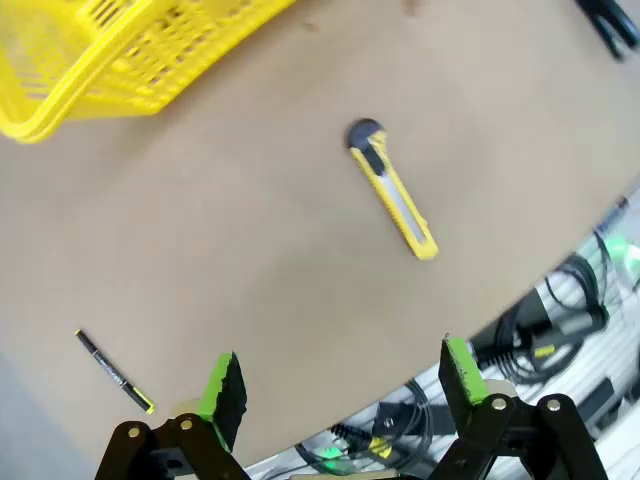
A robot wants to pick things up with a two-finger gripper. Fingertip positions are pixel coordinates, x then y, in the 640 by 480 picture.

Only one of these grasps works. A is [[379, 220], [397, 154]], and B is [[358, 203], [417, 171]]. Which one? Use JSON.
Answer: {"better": "B", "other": "slips"}

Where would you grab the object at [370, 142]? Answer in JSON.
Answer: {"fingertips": [[368, 203], [413, 181]]}

